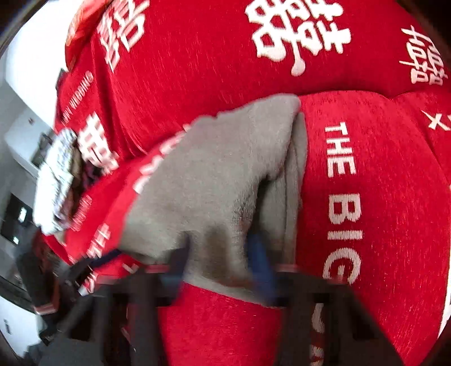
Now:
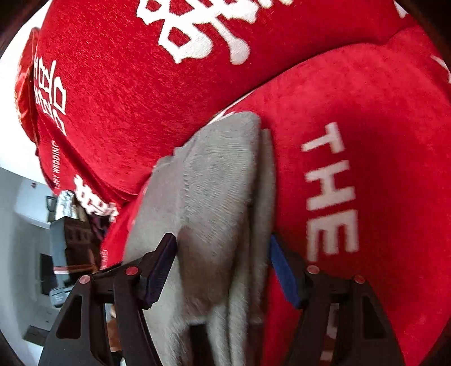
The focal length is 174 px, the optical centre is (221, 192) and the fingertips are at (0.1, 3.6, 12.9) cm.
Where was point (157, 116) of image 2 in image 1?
[219, 83]
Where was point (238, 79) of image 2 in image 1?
[290, 84]
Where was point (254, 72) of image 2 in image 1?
[301, 84]
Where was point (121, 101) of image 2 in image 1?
[197, 60]
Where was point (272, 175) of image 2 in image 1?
[303, 141]
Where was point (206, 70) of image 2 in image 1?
[273, 69]
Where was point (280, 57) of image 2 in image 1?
[321, 82]
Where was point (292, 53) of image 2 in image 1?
[329, 82]
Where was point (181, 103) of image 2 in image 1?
[243, 82]
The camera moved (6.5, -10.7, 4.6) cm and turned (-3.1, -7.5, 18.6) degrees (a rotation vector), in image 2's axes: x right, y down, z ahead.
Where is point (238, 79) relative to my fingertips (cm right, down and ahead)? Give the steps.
In image 1: (290, 84)
Lens distortion: too large to triangulate
Estimated depth ≈ 19.3 cm
Right of the camera ≈ 2.3 cm
Down from the camera ≈ -14.9 cm
From the fingertips = (right, down, depth) − fingertips = (2.3, -14.9, 19.3) − (0.1, 3.6, 12.9) = (2.2, -18.5, 6.4) cm
Between the fingers? no
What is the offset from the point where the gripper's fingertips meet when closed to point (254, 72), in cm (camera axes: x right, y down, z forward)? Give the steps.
In image 1: (301, 84)
Lens distortion: too large to triangulate
Estimated depth ≈ 18.3 cm
Right of the camera ≈ 4.4 cm
Down from the camera ≈ -15.6 cm
From the fingertips = (right, down, depth) − fingertips = (4.4, -15.6, 18.3) − (0.1, 3.6, 12.9) = (4.3, -19.2, 5.4) cm
Between the fingers? no
